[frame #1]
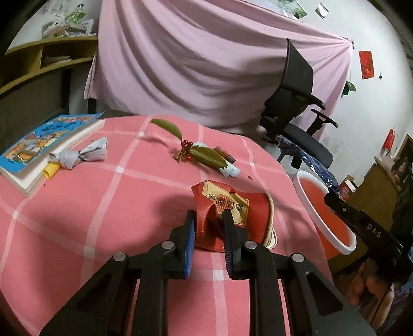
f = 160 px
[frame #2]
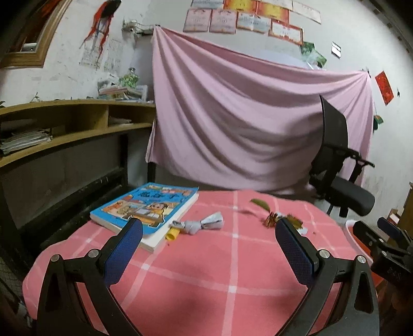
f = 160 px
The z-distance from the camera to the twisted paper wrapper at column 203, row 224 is 24 cm.
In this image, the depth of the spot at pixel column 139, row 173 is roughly 127 cm.
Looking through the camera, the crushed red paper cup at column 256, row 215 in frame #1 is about 13 cm away.
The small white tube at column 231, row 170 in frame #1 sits 25 cm from the camera.
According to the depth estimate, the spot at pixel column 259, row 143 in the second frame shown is 100 cm from the camera.
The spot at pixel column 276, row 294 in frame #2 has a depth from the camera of 14 cm.
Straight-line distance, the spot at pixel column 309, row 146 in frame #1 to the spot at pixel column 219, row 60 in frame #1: 68 cm.
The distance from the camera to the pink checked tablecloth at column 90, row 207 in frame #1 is 12 cm.
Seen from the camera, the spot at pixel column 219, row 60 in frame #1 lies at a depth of 74 cm.
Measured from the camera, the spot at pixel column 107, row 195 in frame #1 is 14 cm away.
